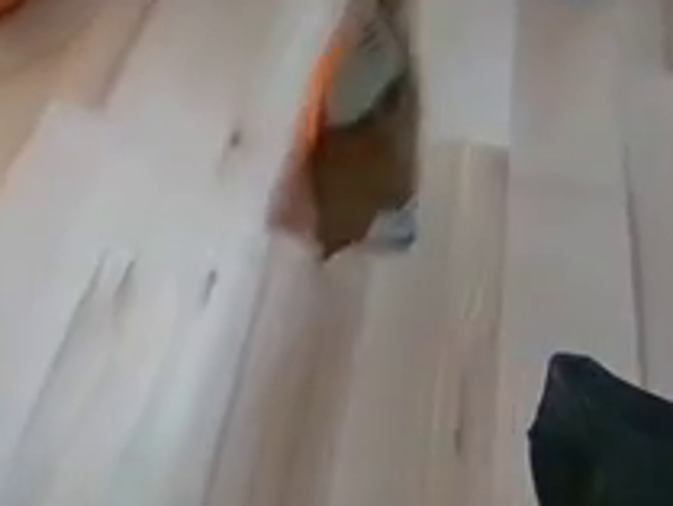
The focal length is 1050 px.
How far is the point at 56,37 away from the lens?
1.416ft

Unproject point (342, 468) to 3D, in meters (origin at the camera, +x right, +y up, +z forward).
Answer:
(0.000, -0.062, 0.304)

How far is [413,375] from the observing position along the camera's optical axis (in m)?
0.334

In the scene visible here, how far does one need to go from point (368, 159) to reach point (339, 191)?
0.50 inches

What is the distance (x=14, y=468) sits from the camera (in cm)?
28.2

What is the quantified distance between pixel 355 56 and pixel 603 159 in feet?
0.590

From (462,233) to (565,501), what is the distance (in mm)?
286

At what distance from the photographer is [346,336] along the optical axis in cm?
34.0

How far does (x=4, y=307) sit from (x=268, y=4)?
0.216 m

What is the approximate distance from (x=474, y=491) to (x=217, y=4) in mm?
260

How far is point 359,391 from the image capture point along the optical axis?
1.065 feet

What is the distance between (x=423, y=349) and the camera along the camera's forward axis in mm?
343

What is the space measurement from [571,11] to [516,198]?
5.84 inches

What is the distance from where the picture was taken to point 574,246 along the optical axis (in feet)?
1.282

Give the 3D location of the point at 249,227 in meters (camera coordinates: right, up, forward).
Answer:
(-0.032, 0.009, 0.368)

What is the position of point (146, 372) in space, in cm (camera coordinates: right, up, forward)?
(-5.9, -3.6, 31.5)

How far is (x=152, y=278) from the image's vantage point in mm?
343

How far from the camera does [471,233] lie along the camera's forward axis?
38.7 centimetres
